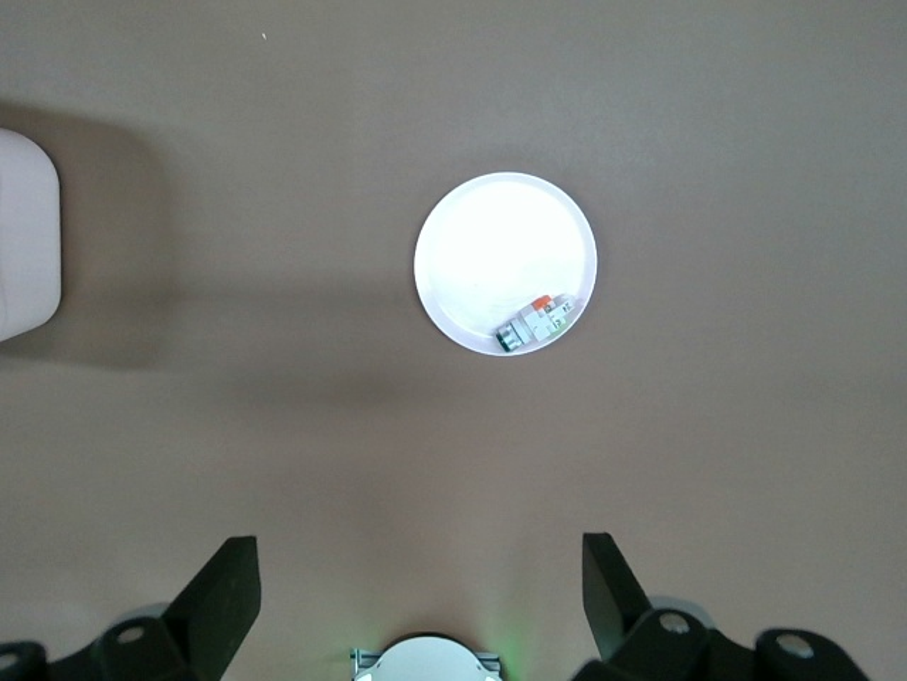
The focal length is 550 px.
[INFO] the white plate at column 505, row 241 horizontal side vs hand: right
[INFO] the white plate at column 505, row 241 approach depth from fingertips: 0.414 m
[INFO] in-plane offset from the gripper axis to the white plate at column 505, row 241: right by 0.065 m; up by 0.116 m
